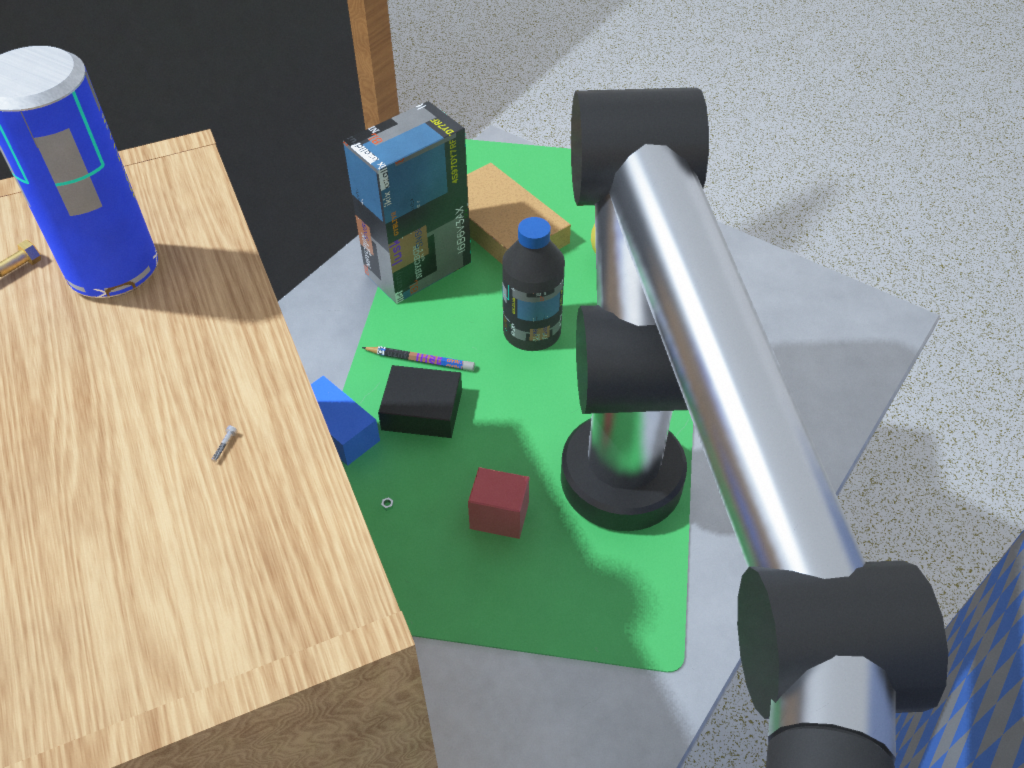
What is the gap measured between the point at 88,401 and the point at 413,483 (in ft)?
1.30

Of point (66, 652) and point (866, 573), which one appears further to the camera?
point (866, 573)

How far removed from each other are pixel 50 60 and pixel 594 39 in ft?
8.38

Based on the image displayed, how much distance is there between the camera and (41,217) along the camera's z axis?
50.5 cm

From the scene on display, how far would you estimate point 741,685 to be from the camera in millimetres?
1568

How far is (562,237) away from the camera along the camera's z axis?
1058 mm

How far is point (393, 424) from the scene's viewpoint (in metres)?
0.90

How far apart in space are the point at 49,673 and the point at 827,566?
40.0 cm

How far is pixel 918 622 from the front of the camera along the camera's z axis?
51.5 cm

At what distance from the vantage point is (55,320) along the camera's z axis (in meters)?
0.54

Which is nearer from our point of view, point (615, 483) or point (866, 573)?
point (866, 573)

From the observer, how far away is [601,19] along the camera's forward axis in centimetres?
290.0

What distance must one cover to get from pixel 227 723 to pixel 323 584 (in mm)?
71

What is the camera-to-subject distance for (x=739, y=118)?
2574 mm

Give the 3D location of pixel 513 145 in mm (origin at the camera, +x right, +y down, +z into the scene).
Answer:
(2, -299, 1192)

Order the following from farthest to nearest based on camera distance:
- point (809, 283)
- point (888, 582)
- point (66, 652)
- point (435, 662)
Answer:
point (809, 283) > point (435, 662) > point (888, 582) > point (66, 652)

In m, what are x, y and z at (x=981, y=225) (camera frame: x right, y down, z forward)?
(1.133, -0.382, 2.295)

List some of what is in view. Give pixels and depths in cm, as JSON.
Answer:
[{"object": "can", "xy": [72, 172], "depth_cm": 48.3}, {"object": "bolt", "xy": [224, 442], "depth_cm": 48.2}]
